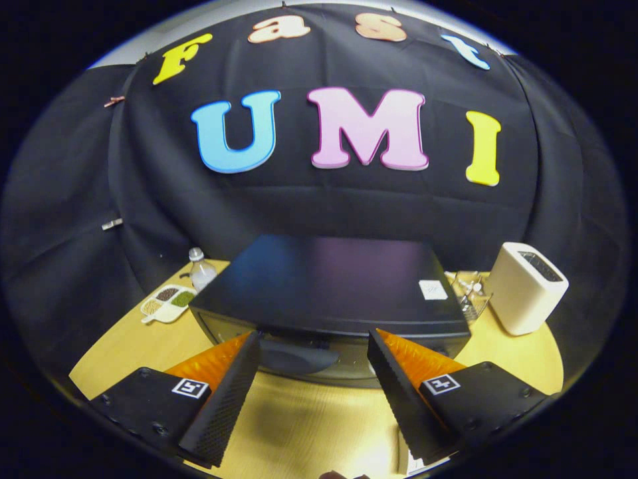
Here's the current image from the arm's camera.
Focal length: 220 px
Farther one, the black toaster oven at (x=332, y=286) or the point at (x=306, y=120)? The point at (x=306, y=120) is further.
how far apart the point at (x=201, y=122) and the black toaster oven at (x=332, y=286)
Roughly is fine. Around 80 cm.
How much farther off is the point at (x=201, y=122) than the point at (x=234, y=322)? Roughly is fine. by 41 cm
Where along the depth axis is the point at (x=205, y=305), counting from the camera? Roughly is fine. Somewhere near 21 cm.
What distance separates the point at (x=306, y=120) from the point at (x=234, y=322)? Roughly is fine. Best guess: 68 cm.
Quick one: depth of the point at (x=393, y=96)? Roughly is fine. Somewhere near 53 cm.
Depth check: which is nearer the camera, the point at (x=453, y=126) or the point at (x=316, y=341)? It's the point at (x=316, y=341).
